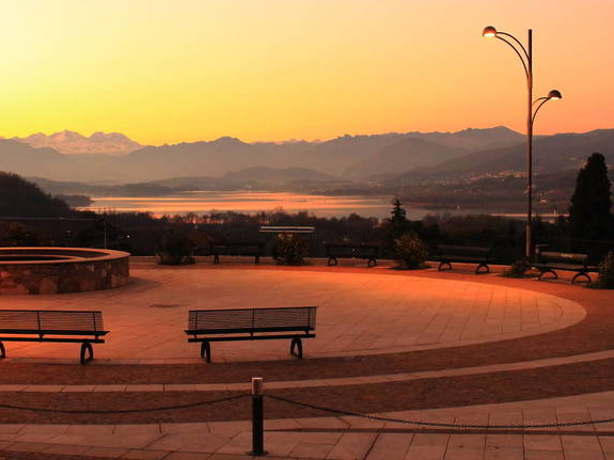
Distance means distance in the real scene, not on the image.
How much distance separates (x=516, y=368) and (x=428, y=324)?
4.00 meters

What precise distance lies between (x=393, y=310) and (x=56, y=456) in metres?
10.7

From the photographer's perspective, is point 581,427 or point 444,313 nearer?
point 581,427

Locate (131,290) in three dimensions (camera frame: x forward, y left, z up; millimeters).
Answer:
(20323, 4727, -1644)

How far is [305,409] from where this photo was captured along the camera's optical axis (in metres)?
9.05

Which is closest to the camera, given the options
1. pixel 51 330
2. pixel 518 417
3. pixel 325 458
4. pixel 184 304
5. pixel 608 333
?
pixel 325 458

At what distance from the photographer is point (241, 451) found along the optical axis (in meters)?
7.34

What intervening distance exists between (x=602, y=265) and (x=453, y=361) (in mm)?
11317

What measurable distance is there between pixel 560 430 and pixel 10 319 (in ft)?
28.3

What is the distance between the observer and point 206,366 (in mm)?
11457

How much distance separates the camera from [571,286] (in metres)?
21.4

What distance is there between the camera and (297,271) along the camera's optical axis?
84.0ft

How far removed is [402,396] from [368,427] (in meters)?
1.53

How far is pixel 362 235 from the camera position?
3662 cm

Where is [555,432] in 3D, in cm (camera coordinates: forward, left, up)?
(784, -258, -210)

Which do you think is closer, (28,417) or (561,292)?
(28,417)

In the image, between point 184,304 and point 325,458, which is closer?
point 325,458

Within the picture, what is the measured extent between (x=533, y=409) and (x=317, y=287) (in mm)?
12566

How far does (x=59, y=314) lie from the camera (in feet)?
39.7

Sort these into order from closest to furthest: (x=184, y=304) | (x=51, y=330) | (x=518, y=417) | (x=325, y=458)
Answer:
(x=325, y=458) → (x=518, y=417) → (x=51, y=330) → (x=184, y=304)

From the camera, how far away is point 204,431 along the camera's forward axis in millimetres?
8117

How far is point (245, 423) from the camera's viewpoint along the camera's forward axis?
8.48 m

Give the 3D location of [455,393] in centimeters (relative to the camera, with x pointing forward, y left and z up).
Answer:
(973, -191, -210)
